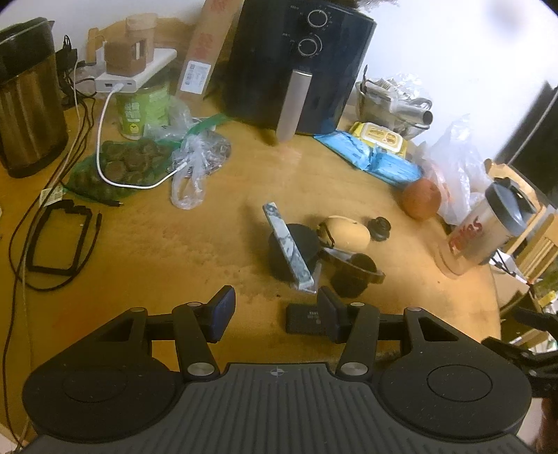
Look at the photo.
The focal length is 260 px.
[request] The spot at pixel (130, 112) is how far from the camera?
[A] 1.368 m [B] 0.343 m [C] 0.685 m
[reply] B
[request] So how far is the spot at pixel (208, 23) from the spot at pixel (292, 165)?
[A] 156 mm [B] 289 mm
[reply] B
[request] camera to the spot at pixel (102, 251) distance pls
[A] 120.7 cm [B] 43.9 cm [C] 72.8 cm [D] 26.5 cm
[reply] D
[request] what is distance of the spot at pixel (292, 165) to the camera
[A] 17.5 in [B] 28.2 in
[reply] A
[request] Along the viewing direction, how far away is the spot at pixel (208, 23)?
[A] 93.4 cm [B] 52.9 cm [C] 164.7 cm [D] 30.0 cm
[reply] D
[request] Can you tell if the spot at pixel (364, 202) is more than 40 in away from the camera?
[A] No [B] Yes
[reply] A
